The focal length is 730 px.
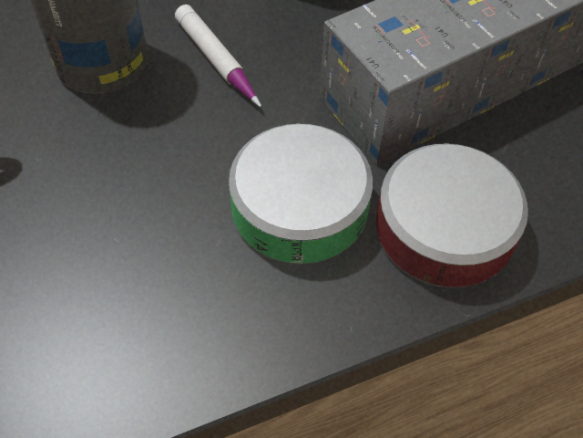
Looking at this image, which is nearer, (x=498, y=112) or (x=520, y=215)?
(x=520, y=215)

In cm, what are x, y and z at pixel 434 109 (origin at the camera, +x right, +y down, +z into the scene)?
(9.0, -6.9, 46.1)

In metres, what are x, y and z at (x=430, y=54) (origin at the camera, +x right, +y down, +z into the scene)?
(0.083, -0.098, 0.435)

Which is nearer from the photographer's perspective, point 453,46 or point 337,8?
point 453,46

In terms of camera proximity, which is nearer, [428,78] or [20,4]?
[428,78]

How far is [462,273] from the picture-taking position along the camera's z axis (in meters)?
0.409

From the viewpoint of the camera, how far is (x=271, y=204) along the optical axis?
0.417 m

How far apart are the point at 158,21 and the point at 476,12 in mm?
236

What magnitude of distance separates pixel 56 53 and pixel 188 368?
0.228 metres

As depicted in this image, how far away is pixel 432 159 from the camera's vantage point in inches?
17.16

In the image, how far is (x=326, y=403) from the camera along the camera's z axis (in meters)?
1.240

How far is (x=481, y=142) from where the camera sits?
48.8cm

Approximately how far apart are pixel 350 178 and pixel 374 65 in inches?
2.68

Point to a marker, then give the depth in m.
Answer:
[214, 51], 0.513 m

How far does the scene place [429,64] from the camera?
0.430 metres

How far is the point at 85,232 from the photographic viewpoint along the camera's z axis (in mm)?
447

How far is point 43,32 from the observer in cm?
47.3

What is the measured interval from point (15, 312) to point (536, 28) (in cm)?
35.7
